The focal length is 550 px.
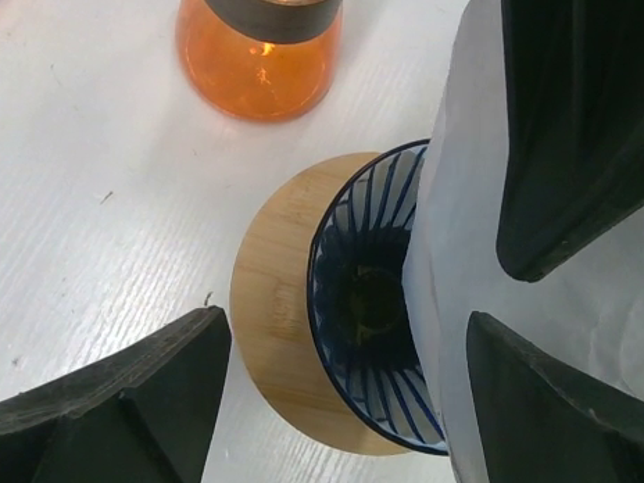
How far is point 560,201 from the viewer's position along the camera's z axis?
10.2 centimetres

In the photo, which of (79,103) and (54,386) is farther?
(79,103)

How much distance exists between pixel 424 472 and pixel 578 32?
267 mm

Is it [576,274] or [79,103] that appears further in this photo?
[79,103]

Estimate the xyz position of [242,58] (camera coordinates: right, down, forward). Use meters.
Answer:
(-0.037, -0.085, 0.258)

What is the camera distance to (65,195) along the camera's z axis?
285mm

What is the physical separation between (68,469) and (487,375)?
8.3 centimetres

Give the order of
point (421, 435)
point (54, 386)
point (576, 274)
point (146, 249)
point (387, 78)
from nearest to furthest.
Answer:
point (54, 386)
point (576, 274)
point (421, 435)
point (146, 249)
point (387, 78)

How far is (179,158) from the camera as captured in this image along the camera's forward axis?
0.300m

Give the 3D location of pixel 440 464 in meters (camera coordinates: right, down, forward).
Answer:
(0.068, 0.127, 0.302)

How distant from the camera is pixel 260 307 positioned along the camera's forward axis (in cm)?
20.2

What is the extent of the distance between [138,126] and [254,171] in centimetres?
6.5

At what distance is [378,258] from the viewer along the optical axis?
0.761ft

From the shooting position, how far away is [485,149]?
0.136m

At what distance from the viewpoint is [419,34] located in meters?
0.345

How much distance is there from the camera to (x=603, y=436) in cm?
6.2

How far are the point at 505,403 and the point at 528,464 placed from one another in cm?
1.6

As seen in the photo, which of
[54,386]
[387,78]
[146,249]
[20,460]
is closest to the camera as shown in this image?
[20,460]

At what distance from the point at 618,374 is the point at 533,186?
5.6 centimetres

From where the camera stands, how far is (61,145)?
0.947 feet

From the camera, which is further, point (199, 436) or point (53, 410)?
point (199, 436)

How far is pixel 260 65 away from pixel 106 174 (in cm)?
10.0

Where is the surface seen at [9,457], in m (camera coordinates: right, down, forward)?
(-0.034, 0.024, 0.061)
